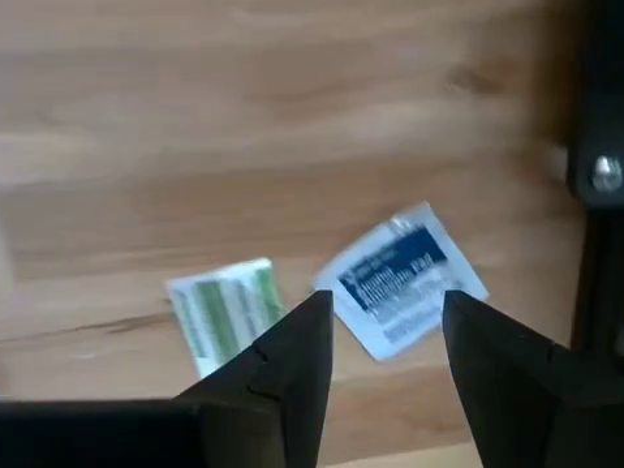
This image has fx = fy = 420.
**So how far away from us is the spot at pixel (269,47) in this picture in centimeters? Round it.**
approx. 13cm

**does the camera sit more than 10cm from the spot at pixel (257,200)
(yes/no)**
yes

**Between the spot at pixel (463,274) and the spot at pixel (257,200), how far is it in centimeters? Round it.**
approx. 8cm

